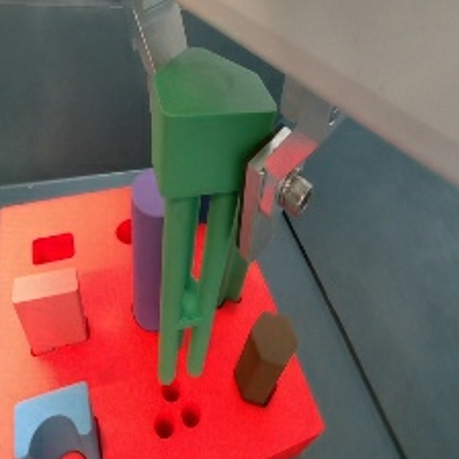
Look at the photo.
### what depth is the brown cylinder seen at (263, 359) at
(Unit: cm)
21.0 centimetres

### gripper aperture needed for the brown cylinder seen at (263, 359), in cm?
3.0 centimetres

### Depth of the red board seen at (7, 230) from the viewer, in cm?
29.0 centimetres

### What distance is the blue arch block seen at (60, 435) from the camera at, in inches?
7.5 inches

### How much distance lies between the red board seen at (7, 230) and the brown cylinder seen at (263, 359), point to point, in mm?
243 millimetres

